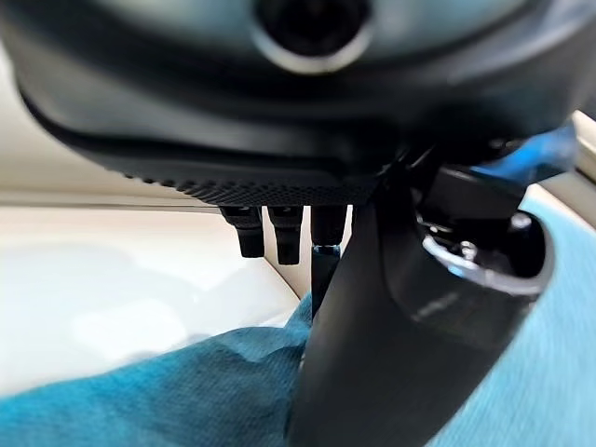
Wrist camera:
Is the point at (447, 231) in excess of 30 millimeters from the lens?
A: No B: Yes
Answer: B
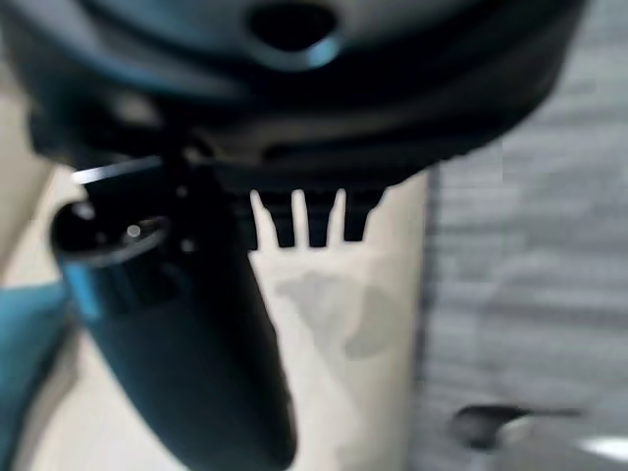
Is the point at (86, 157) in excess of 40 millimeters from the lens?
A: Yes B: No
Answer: A
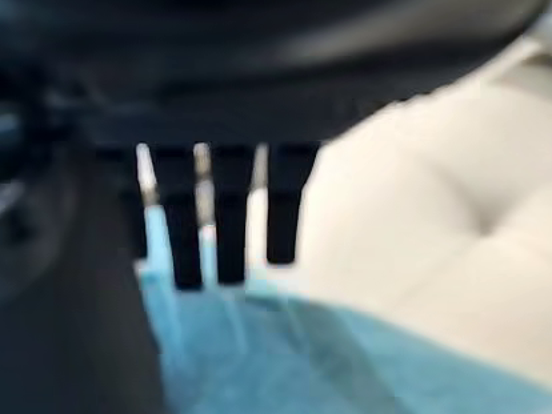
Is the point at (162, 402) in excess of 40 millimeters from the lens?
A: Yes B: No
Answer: A
